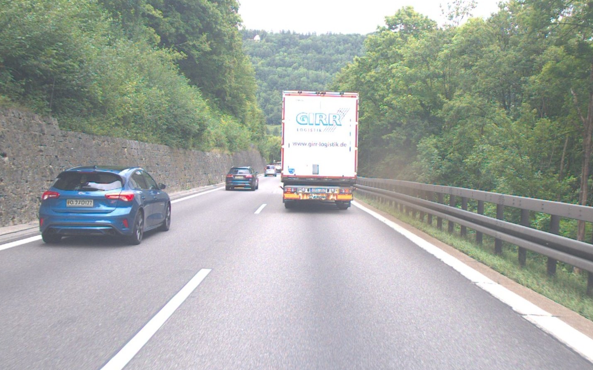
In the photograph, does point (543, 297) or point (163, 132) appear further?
point (163, 132)

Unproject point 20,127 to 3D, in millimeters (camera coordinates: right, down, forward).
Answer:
(-6825, -1364, 16835)

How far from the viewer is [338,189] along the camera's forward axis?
22.0 metres

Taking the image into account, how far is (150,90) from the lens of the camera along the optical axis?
112ft

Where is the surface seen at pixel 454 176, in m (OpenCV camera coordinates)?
(11.46, -0.59, 47.86)

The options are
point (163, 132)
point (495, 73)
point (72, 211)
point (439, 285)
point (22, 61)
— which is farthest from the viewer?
point (495, 73)

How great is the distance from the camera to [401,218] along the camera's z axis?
21064 mm

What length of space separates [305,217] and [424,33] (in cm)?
4284

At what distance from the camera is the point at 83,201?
11212 millimetres

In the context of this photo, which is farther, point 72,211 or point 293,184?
point 293,184

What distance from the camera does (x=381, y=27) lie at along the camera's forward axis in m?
63.7

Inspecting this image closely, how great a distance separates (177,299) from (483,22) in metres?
43.5

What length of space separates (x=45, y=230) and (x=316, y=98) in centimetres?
1189

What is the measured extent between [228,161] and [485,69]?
1206 inches

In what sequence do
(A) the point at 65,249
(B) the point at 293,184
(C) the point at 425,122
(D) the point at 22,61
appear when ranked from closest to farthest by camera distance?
1. (A) the point at 65,249
2. (D) the point at 22,61
3. (B) the point at 293,184
4. (C) the point at 425,122

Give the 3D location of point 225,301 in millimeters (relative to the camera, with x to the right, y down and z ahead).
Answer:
(-822, 1286, 7851)

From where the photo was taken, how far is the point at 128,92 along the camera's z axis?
90.7 feet

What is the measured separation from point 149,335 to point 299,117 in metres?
15.9

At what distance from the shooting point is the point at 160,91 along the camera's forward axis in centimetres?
3357

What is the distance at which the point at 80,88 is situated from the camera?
2174cm

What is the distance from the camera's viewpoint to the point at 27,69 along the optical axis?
672 inches

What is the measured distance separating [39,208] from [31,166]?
624cm

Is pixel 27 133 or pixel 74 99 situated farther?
pixel 74 99
